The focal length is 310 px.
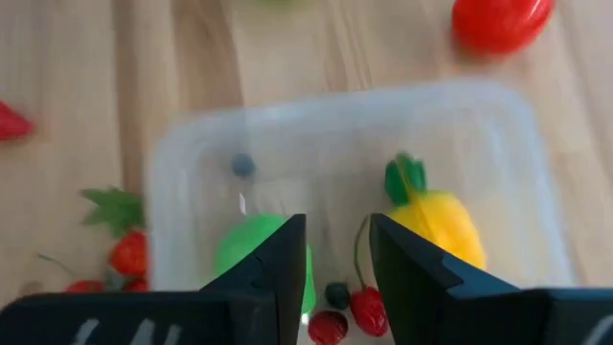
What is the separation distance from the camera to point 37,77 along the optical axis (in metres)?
0.21

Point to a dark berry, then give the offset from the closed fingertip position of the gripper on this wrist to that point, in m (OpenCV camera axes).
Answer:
[242,165], offset (-0.053, -0.024, 0.087)

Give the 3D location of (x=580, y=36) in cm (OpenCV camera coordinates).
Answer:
(17.8, -9.1, 20.3)

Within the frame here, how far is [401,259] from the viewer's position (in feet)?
0.25

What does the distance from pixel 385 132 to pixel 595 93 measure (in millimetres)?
139

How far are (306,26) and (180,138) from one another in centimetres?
11.1

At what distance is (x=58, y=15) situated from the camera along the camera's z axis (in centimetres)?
21.5

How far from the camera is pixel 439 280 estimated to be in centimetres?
6.2

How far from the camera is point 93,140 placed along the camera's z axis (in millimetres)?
202

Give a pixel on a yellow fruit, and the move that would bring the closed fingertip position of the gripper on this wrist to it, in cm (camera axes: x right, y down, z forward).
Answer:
(436, 219), offset (4.8, 0.3, 3.5)

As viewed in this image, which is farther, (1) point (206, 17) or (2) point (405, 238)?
(1) point (206, 17)

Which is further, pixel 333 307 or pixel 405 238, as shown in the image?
pixel 333 307

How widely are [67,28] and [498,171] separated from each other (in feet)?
1.00

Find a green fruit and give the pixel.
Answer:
(247,251)

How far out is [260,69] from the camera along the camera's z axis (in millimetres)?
204

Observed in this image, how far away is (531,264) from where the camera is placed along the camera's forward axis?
18.5 centimetres

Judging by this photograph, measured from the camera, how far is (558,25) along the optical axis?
205 mm

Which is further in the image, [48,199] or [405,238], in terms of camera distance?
[48,199]

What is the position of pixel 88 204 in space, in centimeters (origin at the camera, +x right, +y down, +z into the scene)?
(-14.1, 1.9, 19.7)

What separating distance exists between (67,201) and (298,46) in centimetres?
18.0
